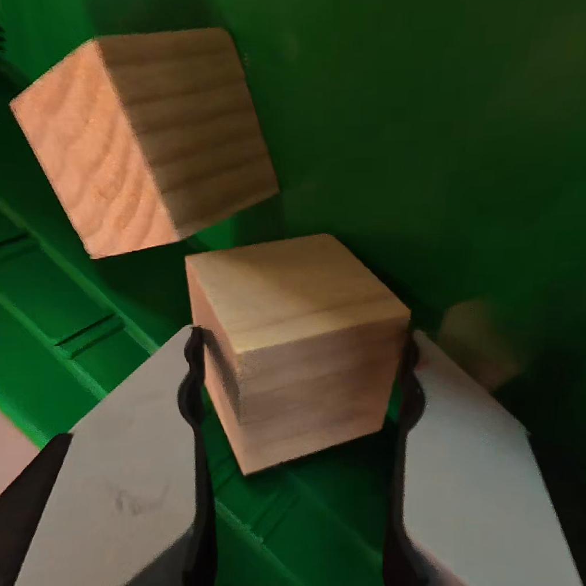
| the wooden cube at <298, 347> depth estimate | 12.2 cm |
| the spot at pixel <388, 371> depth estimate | 13.9 cm |
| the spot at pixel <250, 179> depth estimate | 16.3 cm |
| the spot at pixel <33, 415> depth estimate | 14.9 cm |
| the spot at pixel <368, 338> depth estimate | 12.9 cm |
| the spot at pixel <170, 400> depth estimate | 9.8 cm |
